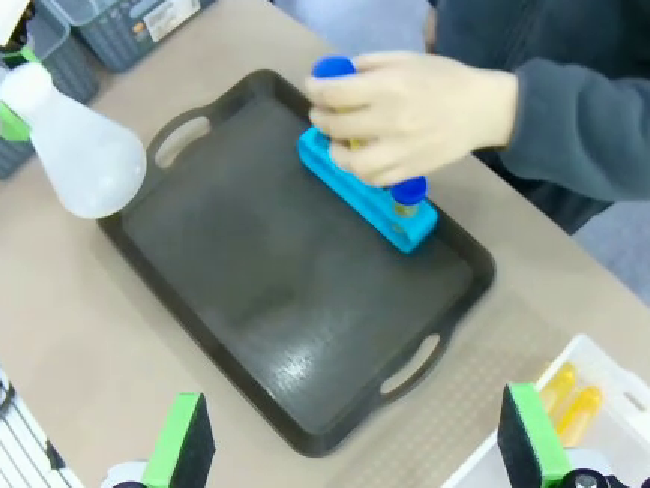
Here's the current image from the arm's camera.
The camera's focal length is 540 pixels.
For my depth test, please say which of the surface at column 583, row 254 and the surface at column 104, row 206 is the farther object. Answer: The surface at column 583, row 254.
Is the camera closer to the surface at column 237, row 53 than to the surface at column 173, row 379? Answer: No.
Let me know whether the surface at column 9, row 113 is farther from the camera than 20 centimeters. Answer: Yes.
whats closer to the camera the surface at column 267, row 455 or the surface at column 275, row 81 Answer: The surface at column 267, row 455.
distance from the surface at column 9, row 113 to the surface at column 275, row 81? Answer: 40.0 centimeters.
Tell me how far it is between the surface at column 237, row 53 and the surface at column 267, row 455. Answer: 51.3 centimeters.
